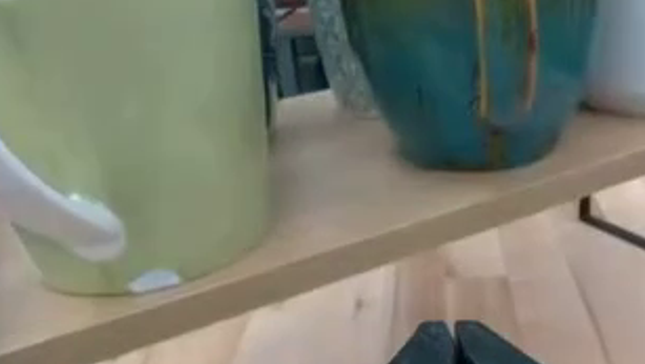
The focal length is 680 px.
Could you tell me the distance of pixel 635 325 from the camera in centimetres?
39.3

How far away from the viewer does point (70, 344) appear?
18.7 cm

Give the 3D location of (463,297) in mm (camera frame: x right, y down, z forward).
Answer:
(96, 79, 454)

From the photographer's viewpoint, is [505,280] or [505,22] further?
[505,280]

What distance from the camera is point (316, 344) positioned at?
0.428 metres

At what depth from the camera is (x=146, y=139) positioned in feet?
0.602

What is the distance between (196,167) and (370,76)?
0.279 ft

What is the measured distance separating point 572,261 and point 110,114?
1.285 feet

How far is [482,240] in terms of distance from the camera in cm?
53.5

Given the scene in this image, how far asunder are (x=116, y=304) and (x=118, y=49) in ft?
0.240

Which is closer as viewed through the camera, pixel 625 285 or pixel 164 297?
pixel 164 297

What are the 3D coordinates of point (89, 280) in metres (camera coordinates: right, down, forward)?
(-0.067, 0.029, 0.201)

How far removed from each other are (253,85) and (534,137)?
0.103 metres

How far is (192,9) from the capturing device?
0.585 feet

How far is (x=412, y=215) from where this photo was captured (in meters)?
0.223

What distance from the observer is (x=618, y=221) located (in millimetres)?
531

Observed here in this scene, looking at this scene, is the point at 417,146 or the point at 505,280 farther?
the point at 505,280

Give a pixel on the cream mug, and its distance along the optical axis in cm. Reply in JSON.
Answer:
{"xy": [108, 59], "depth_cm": 17.2}
